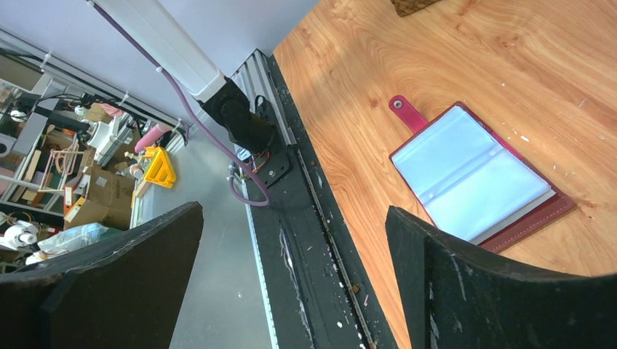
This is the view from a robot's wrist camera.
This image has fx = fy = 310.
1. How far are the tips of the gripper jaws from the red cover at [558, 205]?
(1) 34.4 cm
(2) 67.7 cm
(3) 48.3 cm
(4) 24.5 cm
4
